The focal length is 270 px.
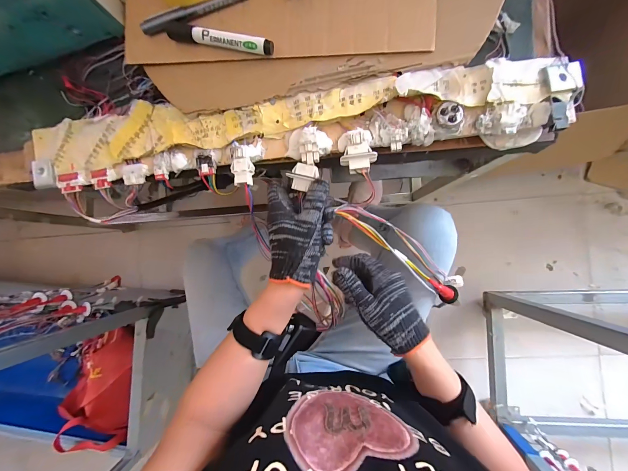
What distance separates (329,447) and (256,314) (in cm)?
14.3

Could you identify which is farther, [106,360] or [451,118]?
[106,360]

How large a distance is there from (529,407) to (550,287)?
477 mm

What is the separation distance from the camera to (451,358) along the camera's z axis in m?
1.09

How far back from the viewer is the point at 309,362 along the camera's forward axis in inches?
18.98

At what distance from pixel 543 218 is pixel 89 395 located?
1.77m

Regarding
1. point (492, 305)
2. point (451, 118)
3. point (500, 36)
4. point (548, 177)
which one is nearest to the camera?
point (451, 118)

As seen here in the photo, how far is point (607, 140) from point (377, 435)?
1.20 metres

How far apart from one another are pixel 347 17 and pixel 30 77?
0.46 metres

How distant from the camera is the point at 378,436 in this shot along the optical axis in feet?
0.75

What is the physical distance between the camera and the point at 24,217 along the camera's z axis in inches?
31.15

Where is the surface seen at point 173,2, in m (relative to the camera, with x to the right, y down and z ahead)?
(-0.170, -0.280, 0.321)

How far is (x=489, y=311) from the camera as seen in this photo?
35.38 inches

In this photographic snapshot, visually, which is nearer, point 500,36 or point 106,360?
point 500,36

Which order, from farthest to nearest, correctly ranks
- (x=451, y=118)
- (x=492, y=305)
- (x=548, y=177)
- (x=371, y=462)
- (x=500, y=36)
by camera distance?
(x=548, y=177) > (x=492, y=305) > (x=500, y=36) > (x=451, y=118) > (x=371, y=462)

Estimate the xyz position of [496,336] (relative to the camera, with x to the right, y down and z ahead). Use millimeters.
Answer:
(602, 331, 880)

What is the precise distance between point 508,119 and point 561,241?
1.03 m

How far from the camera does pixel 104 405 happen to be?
87.7 cm

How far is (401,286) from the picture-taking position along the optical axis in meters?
0.33

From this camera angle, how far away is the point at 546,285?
103.8 cm

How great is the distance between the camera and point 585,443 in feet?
3.31

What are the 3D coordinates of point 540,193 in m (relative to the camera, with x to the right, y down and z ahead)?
(0.914, -0.169, 1.080)
